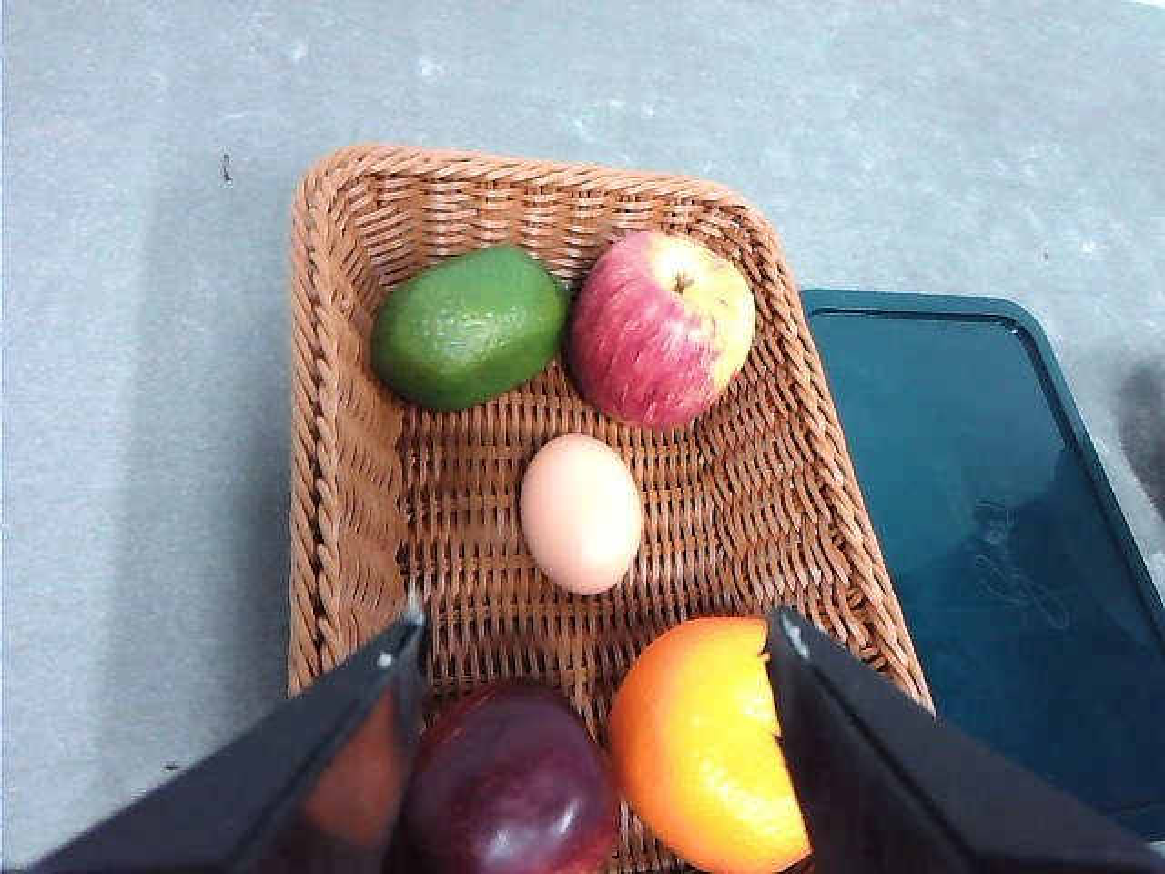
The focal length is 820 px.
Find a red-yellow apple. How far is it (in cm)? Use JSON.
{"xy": [665, 310], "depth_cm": 30.1}
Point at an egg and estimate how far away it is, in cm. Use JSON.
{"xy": [579, 492], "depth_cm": 29.6}
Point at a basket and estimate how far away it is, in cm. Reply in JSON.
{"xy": [403, 487], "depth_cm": 31.3}
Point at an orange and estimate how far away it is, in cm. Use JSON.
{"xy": [701, 772], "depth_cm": 24.0}
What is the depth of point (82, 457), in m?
0.297
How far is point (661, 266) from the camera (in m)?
0.312
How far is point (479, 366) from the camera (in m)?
0.302
